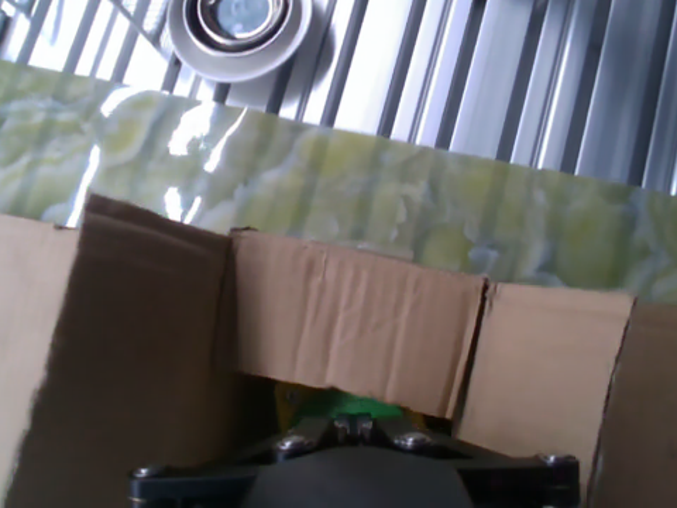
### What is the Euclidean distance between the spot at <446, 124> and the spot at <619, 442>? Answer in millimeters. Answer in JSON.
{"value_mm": 212}

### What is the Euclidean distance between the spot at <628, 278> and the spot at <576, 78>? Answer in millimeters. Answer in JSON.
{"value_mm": 131}

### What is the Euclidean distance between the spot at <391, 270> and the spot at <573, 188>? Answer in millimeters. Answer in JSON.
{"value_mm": 187}

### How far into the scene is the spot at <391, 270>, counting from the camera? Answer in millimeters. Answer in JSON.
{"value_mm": 245}

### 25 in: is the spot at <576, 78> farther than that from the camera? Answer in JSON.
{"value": false}

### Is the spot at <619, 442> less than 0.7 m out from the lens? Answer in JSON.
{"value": true}

